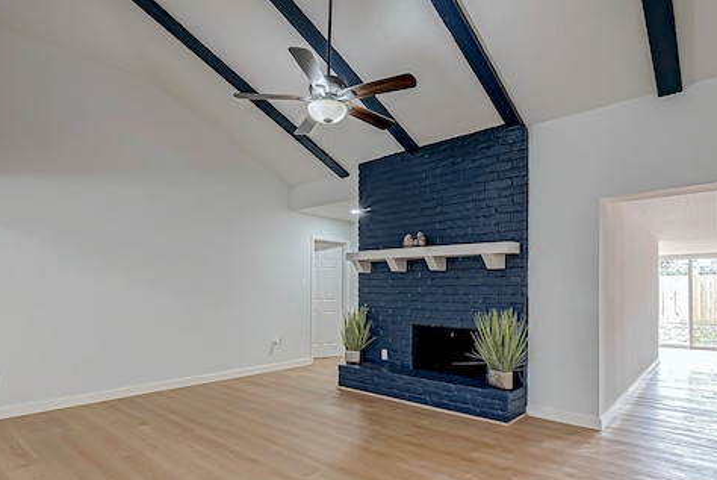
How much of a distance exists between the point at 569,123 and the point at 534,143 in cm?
37

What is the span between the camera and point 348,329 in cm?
597

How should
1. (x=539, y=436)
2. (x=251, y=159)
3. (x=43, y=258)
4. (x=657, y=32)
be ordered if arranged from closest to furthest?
(x=657, y=32) → (x=539, y=436) → (x=43, y=258) → (x=251, y=159)

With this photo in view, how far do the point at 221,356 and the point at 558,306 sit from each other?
4310 mm

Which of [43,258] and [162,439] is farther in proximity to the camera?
[43,258]

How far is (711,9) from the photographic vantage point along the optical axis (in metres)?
3.08

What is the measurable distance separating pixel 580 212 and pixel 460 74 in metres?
1.68

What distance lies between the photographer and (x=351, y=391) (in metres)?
5.62

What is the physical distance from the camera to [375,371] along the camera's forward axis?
543 centimetres

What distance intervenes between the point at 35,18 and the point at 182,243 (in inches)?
109

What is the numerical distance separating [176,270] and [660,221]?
642 centimetres

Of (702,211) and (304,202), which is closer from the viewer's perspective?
(702,211)

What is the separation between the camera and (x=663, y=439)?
3.86 meters

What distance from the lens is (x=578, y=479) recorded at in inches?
122

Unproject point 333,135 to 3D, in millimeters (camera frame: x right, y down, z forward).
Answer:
(-310, -1324, 5960)

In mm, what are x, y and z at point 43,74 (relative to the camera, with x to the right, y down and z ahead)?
(-3301, -1734, 5016)

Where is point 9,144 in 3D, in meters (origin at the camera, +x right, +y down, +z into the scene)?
(-3.45, -0.95, 4.77)

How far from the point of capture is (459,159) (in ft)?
16.9

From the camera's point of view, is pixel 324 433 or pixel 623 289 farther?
pixel 623 289

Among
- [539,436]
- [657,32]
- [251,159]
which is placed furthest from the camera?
[251,159]

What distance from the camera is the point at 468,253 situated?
478 centimetres

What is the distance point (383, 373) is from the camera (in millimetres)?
5325

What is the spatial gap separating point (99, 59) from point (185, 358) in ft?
12.0
